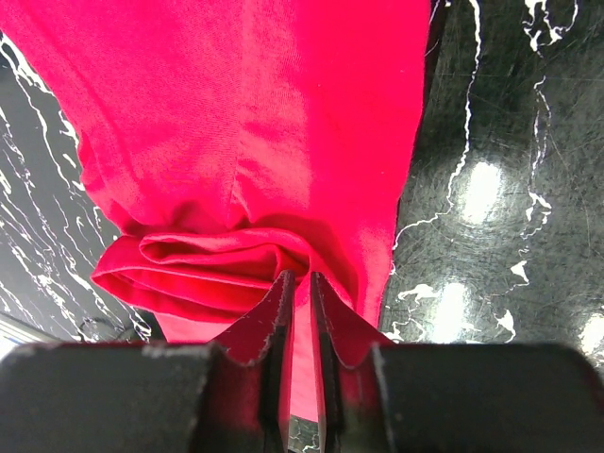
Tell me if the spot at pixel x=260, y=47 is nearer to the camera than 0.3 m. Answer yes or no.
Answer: yes
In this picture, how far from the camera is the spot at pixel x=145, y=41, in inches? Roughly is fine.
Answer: around 6 in
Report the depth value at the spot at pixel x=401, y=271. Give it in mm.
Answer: around 190 mm
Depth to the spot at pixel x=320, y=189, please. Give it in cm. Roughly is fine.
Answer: around 16 cm
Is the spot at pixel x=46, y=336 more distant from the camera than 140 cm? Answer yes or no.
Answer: no
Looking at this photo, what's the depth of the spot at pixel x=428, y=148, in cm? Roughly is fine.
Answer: around 15 cm
